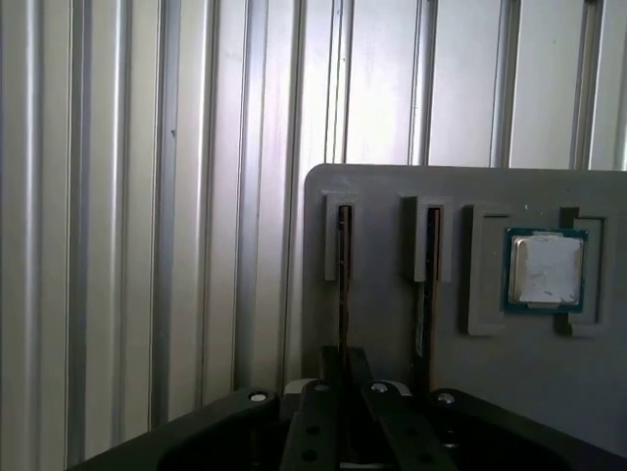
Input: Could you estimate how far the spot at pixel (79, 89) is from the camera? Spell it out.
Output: Eighteen centimetres
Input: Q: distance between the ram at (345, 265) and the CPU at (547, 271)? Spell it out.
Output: Nine centimetres
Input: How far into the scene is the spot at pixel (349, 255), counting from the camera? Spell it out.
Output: Seventeen centimetres
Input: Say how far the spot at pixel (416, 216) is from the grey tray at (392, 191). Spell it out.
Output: Two centimetres
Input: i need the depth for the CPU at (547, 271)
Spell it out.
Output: Seventeen centimetres
